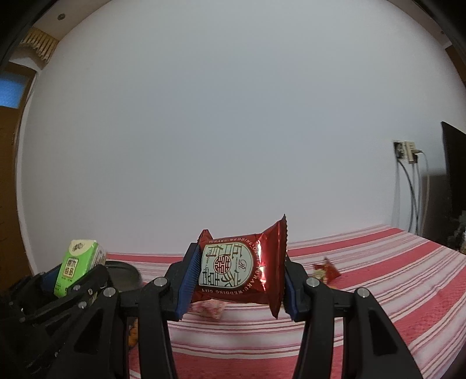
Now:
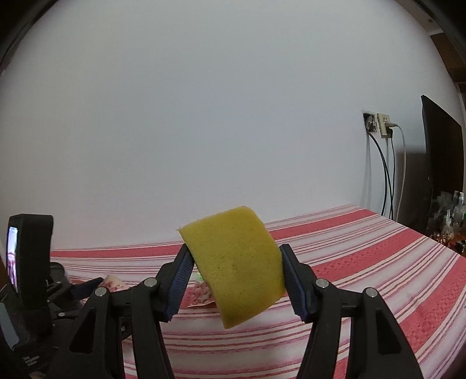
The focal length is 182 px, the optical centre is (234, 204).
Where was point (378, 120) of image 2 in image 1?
[406, 147]
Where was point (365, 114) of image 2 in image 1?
[395, 143]
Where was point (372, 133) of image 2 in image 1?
[400, 160]
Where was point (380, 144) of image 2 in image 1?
[407, 169]
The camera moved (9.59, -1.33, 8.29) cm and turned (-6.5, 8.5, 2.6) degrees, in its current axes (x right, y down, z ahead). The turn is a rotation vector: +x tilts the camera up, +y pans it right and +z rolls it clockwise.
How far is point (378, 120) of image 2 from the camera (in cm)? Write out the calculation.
In image 1: (406, 147)
Lens distortion: too large to triangulate
Estimated depth ≈ 46.9 cm
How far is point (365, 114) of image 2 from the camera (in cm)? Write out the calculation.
In image 1: (395, 143)
Lens distortion: too large to triangulate
Estimated depth ≈ 45.9 cm
